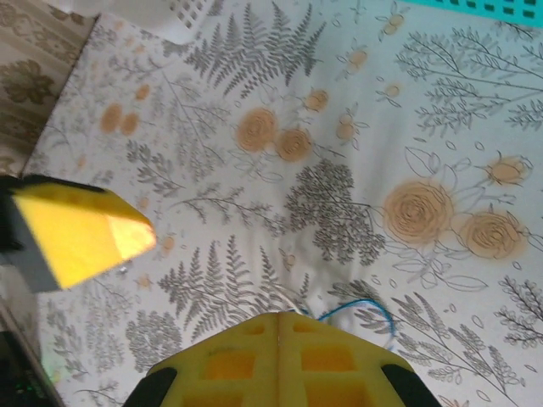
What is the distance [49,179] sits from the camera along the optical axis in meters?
0.17

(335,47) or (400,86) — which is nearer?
(400,86)

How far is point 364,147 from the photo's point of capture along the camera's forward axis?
23.4cm

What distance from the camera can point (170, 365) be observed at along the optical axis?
0.07 meters

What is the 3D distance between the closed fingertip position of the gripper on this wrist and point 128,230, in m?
0.10

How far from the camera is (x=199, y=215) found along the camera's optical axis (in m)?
0.29

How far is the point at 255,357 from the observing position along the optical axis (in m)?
0.07

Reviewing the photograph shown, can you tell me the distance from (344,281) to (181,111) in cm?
23.5

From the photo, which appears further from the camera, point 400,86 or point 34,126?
point 34,126

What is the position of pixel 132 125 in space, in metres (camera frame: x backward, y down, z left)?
(-0.372, -0.088, 0.159)

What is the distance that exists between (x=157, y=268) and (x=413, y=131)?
0.24 metres

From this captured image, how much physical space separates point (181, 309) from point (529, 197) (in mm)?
258

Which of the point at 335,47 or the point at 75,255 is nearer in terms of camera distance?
the point at 75,255

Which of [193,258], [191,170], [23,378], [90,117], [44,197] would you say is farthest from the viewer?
[90,117]

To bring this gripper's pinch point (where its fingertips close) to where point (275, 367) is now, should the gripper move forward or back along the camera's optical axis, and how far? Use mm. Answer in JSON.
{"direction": "back", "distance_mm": 30}

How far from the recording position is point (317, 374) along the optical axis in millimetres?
61

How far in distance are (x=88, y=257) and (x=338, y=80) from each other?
0.21 metres

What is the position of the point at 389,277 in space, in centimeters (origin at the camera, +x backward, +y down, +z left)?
(-20.6, 4.6, -7.2)

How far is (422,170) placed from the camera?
211 mm

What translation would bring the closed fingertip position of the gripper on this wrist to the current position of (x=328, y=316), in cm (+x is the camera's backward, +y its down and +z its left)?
(-12.6, 3.9, -3.5)

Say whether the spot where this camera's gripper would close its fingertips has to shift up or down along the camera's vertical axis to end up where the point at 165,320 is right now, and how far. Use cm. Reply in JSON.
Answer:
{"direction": "down", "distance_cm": 6.6}

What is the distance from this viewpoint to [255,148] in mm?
280

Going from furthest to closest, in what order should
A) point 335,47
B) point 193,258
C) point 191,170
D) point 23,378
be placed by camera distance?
1. point 23,378
2. point 191,170
3. point 193,258
4. point 335,47

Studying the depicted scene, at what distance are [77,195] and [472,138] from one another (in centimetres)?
22.6

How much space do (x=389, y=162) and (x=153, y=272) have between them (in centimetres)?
22.4

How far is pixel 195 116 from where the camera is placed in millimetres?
325

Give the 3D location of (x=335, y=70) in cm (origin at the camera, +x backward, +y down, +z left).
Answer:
(-25.9, -10.4, -4.8)
